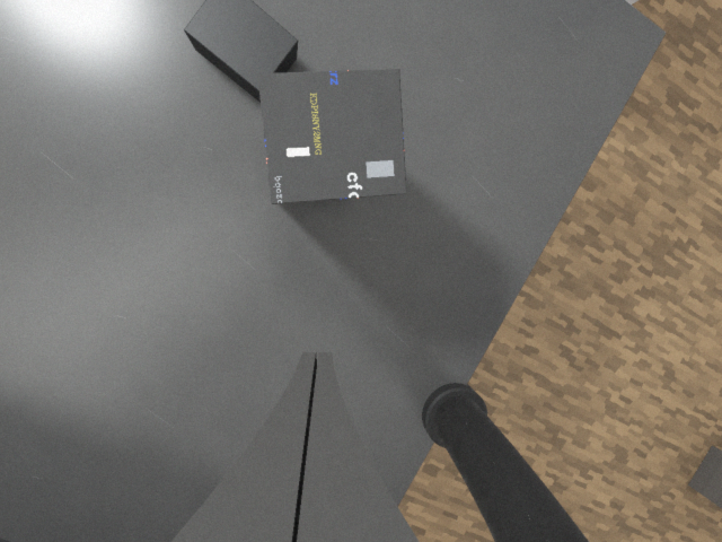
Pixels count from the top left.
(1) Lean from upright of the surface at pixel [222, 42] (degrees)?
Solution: 90 deg
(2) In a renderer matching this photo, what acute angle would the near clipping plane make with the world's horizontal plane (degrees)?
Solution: 13 deg
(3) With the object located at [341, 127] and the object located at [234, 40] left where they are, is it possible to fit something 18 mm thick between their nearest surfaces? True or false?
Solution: true
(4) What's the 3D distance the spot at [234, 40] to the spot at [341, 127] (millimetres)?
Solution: 235 mm
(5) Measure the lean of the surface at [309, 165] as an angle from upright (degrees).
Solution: 90 deg
